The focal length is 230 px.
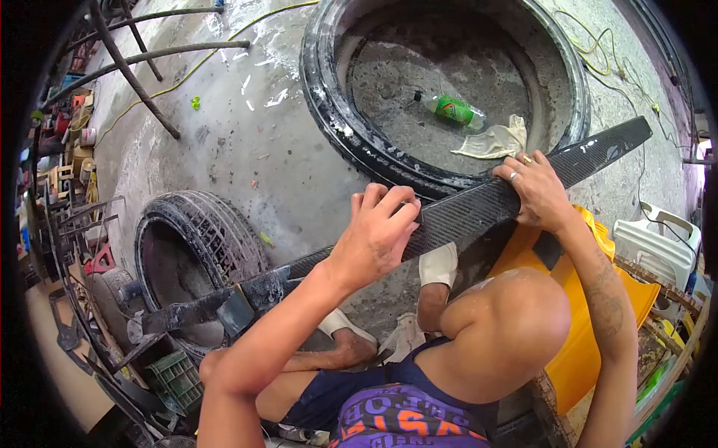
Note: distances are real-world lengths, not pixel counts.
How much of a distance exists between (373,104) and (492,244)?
511 mm

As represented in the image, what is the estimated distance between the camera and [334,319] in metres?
0.640

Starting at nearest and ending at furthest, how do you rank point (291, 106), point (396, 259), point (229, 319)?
point (396, 259)
point (229, 319)
point (291, 106)

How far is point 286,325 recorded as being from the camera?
0.241 meters

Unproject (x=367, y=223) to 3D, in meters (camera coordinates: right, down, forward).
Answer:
(-0.002, 0.001, 0.262)

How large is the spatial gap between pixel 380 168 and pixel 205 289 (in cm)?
90.0

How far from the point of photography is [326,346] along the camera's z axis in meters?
0.736

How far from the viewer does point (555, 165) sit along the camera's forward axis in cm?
27.7

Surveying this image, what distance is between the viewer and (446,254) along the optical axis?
579 millimetres

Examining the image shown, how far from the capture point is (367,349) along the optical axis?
608 millimetres

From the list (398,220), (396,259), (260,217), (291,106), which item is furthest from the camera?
(260,217)

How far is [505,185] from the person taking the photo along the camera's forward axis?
301mm

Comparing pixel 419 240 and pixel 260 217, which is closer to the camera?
pixel 419 240

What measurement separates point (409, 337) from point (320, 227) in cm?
39.6

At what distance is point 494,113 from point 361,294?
67.0 cm

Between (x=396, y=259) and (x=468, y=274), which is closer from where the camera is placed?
(x=396, y=259)

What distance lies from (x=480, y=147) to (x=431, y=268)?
0.358 m

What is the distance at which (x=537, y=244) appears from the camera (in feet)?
1.260

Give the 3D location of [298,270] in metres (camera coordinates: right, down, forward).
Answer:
(-0.120, 0.081, 0.369)

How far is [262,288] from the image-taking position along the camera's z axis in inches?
15.12

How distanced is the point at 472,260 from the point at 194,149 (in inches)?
41.06

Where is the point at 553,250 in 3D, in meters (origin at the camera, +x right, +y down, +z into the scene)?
(0.368, 0.056, 0.349)

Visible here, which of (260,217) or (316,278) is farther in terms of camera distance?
(260,217)
